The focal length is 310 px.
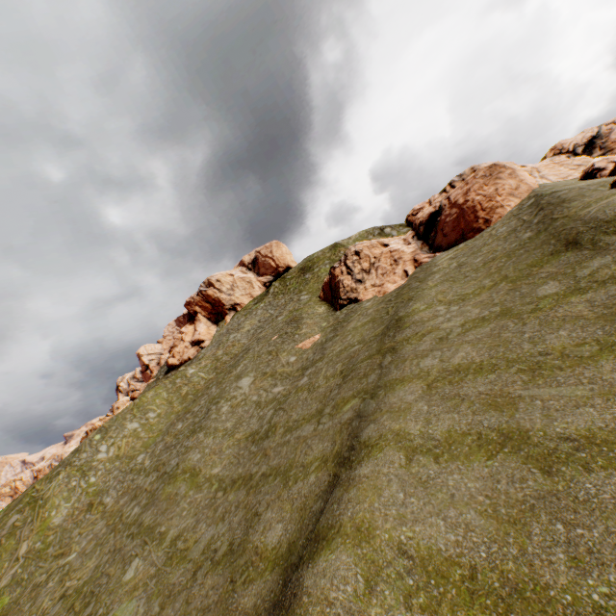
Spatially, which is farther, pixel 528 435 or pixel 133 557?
pixel 133 557

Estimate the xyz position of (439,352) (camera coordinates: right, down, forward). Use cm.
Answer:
(537, 183, 1259)

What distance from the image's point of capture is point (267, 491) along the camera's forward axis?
12.8m

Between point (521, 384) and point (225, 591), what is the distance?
10.8 metres

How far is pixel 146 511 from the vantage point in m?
18.6

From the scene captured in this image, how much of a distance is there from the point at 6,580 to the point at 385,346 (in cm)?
2838

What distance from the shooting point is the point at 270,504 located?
1170 cm

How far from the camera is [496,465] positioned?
714 centimetres

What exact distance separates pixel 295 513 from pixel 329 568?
394 cm

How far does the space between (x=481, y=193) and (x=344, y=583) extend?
27.8 meters

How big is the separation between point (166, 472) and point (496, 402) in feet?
71.6

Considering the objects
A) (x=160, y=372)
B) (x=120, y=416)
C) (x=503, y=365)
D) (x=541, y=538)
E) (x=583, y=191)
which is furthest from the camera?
(x=160, y=372)

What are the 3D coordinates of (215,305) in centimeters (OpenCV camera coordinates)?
(-1983, -51, 6575)

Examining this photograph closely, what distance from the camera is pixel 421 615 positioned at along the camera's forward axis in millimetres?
5336

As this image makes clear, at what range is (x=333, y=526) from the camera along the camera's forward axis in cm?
786

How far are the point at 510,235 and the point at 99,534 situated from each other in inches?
1269

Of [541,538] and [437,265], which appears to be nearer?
[541,538]

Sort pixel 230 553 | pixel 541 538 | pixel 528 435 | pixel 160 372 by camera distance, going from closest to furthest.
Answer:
pixel 541 538 < pixel 528 435 < pixel 230 553 < pixel 160 372

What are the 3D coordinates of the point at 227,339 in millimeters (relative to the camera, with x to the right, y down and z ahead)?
(-12778, 4973, 48969)

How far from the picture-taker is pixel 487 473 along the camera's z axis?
23.3 feet

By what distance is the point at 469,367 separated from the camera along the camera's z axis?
1074 cm

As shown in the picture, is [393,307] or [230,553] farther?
[393,307]

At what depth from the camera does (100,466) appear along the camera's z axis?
90.3 ft
